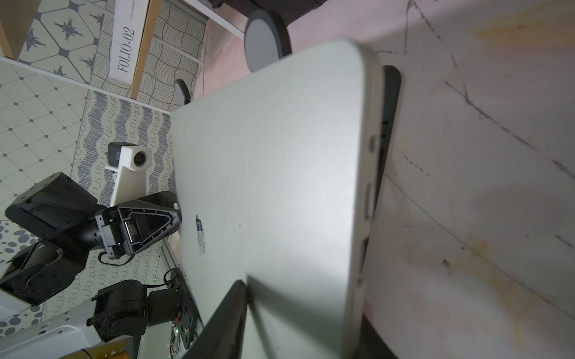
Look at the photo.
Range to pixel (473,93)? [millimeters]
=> 131mm
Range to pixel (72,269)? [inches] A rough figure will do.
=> 12in
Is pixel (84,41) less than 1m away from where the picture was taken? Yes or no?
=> Yes
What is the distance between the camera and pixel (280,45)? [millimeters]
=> 77mm
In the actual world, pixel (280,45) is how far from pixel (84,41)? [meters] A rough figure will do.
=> 0.77m
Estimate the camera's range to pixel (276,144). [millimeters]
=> 61mm
